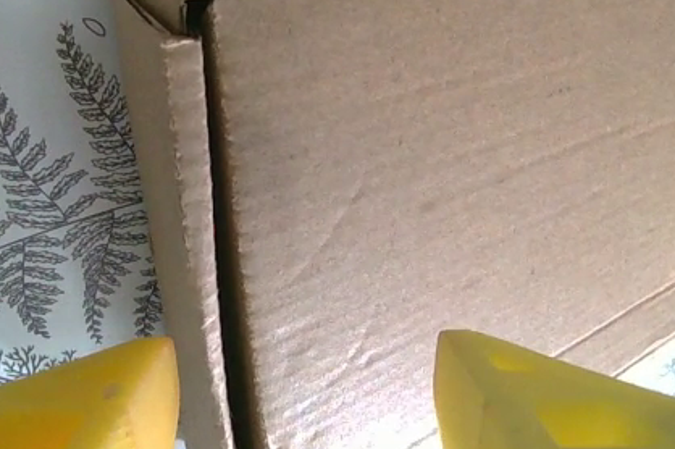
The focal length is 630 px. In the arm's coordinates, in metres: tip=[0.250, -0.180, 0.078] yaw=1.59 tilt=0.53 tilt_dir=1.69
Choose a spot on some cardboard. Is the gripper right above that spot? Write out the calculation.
Cardboard: at (504, 130)
Going straight down, the gripper lands at: (261, 308)
Error right in the picture ≈ 0.057 m
Error up in the picture ≈ 0.019 m
Picture right, in the arm's axes = (cos(yaw), sin(yaw)) = (cos(1.59), sin(1.59)) = (-0.019, 1.000)
Picture up, in the arm's axes = (-sin(yaw), cos(yaw)) = (-1.000, -0.019)
Move = error right × picture right + error up × picture up = 0.057 × (-0.019, 1.000) + 0.019 × (-1.000, -0.019) = (-0.020, 0.057) m
Goal = tip + move = (0.250, -0.180) + (-0.020, 0.057) = (0.230, -0.123) m
Length of the move = √((-0.020)² + 0.057²) = 0.060 m
Lined up (within 0.02 m)? 0.060 ≥ 0.02, so no
